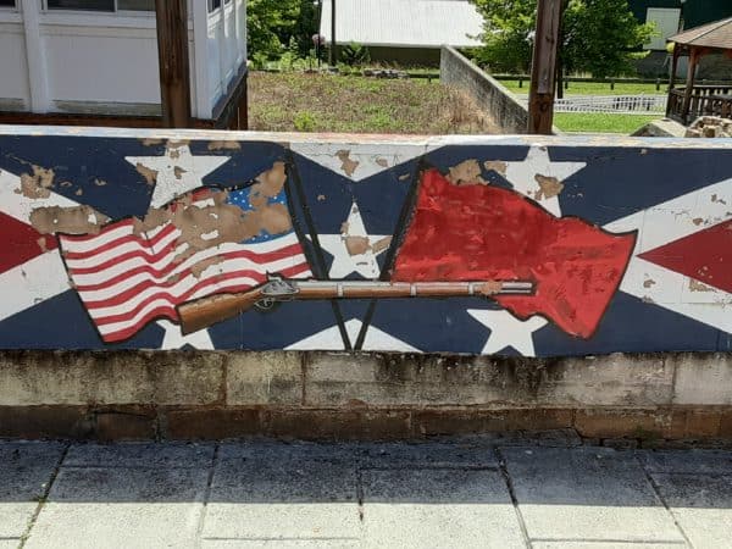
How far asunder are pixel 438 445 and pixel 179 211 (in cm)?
202

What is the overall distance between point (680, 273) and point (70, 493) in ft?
11.6

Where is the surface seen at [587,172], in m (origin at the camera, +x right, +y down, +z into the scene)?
(1.22, -0.56, 4.67)

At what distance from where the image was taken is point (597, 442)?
5086 millimetres

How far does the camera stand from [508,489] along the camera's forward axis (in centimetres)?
458

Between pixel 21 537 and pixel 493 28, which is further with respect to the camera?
pixel 493 28

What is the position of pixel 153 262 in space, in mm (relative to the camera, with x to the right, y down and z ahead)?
(-1186, -65, 4727)

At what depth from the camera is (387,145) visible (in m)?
4.61

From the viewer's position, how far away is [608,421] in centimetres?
507

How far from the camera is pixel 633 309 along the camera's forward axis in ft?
16.0

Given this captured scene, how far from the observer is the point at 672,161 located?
15.3 feet

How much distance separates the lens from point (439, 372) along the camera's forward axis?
4961 mm

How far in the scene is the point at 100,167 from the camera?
4.58m

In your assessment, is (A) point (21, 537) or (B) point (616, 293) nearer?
(A) point (21, 537)

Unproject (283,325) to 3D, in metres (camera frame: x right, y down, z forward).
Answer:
(-0.47, 0.29, 4.84)

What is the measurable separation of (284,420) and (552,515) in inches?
63.7

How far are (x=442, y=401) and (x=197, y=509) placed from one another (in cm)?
154

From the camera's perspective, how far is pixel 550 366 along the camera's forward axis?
498 cm

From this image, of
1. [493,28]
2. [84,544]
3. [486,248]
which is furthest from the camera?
[493,28]

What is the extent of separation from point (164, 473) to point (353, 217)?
174 centimetres

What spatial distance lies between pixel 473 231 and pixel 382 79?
32106 millimetres

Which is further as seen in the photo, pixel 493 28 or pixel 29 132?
pixel 493 28

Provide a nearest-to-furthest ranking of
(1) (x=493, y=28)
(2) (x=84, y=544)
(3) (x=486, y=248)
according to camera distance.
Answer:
1. (2) (x=84, y=544)
2. (3) (x=486, y=248)
3. (1) (x=493, y=28)
